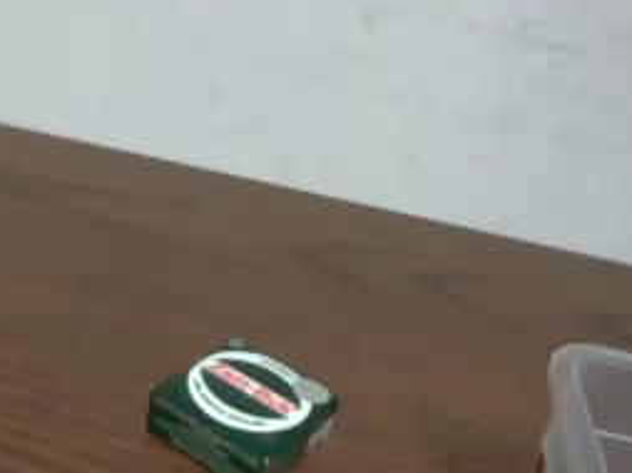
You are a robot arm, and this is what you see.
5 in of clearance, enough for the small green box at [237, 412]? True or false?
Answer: True.
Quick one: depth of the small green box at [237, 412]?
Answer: 344 mm.
